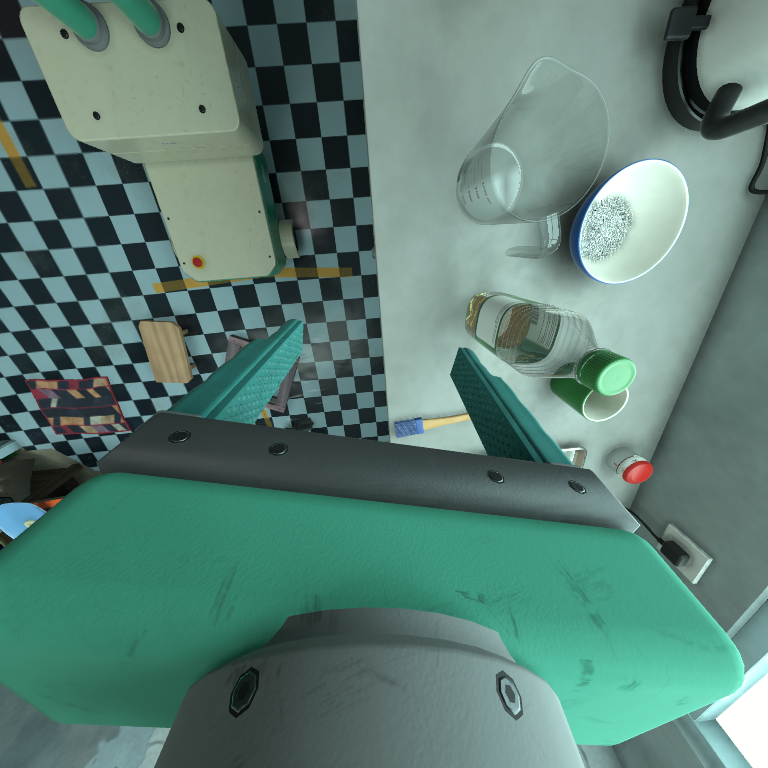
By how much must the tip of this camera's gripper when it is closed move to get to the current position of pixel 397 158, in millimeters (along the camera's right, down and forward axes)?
(22, -288, 179)

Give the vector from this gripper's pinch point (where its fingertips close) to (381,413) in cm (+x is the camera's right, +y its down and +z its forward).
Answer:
(-1.2, 19.8, 141.0)

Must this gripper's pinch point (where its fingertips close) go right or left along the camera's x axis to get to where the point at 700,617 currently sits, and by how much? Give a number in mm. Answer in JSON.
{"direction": "right", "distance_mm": 62}

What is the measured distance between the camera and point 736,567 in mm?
519

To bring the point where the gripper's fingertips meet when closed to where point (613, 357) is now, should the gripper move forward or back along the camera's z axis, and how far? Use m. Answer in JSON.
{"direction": "forward", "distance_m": 0.028}

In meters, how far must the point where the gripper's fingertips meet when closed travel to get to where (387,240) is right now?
0.295

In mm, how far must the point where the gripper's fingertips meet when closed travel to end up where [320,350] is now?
1276

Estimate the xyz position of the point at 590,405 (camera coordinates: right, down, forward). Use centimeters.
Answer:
(38.8, 4.0, 52.0)

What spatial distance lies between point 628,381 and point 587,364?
0.113 feet

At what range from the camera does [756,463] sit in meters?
0.478

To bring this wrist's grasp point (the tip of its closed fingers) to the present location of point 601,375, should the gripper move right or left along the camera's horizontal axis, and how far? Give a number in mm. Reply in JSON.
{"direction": "right", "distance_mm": 188}

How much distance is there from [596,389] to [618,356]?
1.25 inches

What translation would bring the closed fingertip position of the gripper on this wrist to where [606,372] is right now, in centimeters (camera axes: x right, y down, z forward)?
(19.1, 1.6, 2.8)

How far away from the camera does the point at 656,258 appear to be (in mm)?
405

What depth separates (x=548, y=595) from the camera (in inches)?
1.98

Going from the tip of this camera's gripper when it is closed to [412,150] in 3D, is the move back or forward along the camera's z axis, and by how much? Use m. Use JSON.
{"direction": "forward", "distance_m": 0.176}

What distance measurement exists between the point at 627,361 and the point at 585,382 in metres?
0.034

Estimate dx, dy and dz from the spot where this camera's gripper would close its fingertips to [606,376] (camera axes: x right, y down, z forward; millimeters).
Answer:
(193, 20, 30)

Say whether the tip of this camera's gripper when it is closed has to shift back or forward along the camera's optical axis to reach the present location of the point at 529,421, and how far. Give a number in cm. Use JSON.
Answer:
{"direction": "back", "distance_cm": 8.0}

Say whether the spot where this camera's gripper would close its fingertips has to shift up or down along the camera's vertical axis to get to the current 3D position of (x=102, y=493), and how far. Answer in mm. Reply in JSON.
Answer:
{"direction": "down", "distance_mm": 47}
